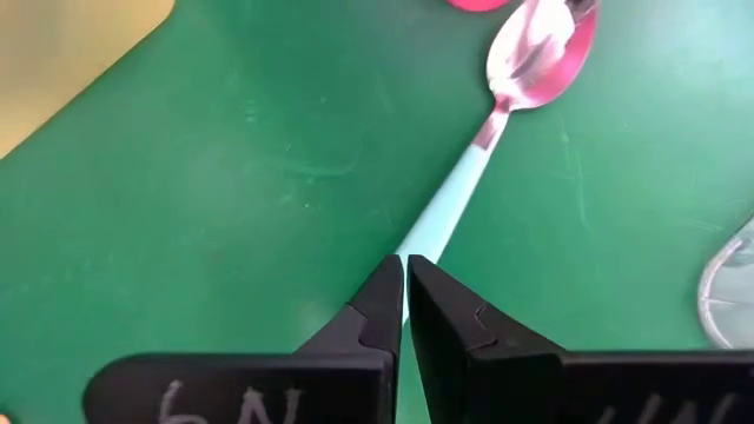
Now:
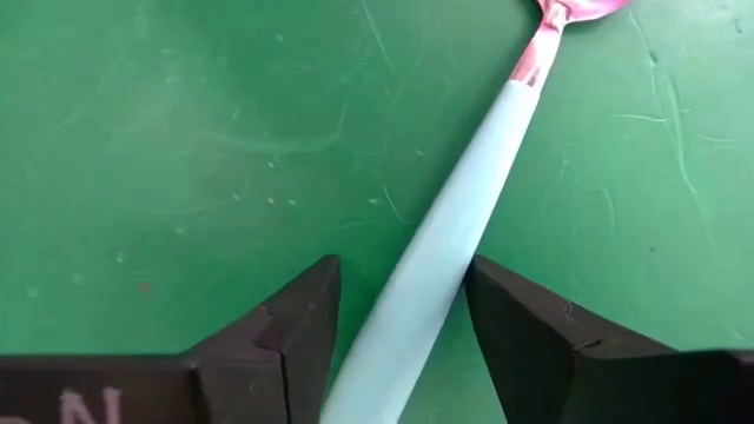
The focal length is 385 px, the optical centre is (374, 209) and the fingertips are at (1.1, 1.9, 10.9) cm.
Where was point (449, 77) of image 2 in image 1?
[432, 135]
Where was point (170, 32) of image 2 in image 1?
[250, 88]
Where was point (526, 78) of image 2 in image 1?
[482, 143]
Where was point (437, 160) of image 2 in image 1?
[419, 189]
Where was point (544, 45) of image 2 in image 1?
[497, 122]
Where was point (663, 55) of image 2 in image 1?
[575, 135]
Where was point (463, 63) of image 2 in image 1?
[442, 127]
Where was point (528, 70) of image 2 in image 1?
[484, 138]
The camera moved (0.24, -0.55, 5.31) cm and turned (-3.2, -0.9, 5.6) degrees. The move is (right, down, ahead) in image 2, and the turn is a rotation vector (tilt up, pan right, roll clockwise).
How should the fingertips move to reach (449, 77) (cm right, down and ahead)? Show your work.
In image 1: (432, 135)
Lens distortion: small
Corrected for the turn = (432, 135) rotated by (3.2, 0.9, -5.6) degrees = (430, 107)
Disparity in y = 107 − 77 = 30 px
Pixels from centre = 107 − 209 = -102 px
Depth = (focal length × move down − pixels from centre × move ahead) / disparity = (385 × (-0.55) − (-102) × 5.31) / 30 = (-211.75 − (-541.62)) / 30 = 329.87 / 30 = 11.0 cm
Right of the camera = (x − centre x) × depth / focal length = (449 − 374) × 11.0 / 385 = 2.1 cm
Down from the camera = (y − centre y) × depth / focal length = (77 − 209) × 11.0 / 385 = -3.8 cm
Offset = (right, down, depth) − fingertips = (2.1, -3.8, 11.0) − (1.1, 1.9, 10.9) = (1.0, -5.7, 0.1) cm
Is that point where the fingertips would close? no
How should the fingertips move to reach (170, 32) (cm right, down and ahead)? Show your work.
In image 1: (250, 88)
Lens distortion: small
Corrected for the turn = (250, 88) rotated by (3.2, 0.9, -5.6) degrees = (242, 77)
Disparity in x = 242 − 170 = 72 px
Pixels from centre = 242 − 374 = -132 px
Depth = (focal length × move right − pixels from centre × move ahead) / disparity = (385 × 0.24 − (-132) × 5.31) / 72 = (92.4 − (-700.92)) / 72 = 793.32 / 72 = 11.0 cm
Right of the camera = (x − centre x) × depth / focal length = (170 − 374) × 11.0 / 385 = -5.8 cm
Down from the camera = (y − centre y) × depth / focal length = (32 − 209) × 11.0 / 385 = -5.1 cm
Offset = (right, down, depth) − fingertips = (-5.8, -5.1, 11.0) − (1.1, 1.9, 10.9) = (-6.9, -7.0, 0.1) cm
Is that point where the fingertips would close? no
